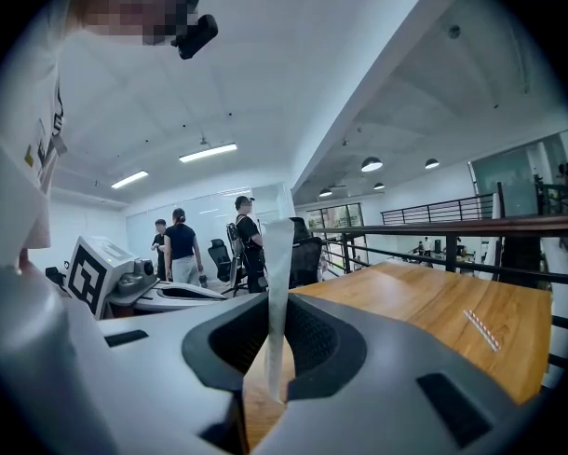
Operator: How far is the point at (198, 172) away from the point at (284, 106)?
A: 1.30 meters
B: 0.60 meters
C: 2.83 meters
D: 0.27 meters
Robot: C
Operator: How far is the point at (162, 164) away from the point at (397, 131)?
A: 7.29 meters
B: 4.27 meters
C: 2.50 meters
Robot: A
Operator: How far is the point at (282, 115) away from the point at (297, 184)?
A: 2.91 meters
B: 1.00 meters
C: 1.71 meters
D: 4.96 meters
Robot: C
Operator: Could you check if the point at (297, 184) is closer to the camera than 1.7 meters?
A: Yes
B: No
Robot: B
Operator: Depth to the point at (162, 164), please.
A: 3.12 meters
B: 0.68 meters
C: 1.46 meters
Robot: A
